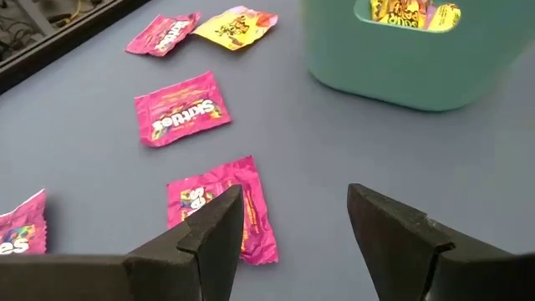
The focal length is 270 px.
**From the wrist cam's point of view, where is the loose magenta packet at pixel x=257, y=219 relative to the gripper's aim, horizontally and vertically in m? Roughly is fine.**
Left by 0.02 m, then down by 0.05 m.

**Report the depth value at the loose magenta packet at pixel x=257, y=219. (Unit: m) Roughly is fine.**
0.19 m.

